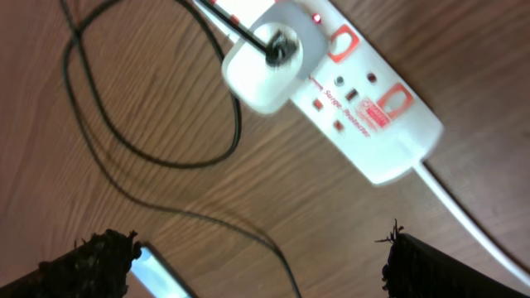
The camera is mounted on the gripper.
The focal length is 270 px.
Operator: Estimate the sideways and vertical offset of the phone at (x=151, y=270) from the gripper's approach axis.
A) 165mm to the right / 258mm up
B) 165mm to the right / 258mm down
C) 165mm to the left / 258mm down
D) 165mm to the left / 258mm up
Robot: C
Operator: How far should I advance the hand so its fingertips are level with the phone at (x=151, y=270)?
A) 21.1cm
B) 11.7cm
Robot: A
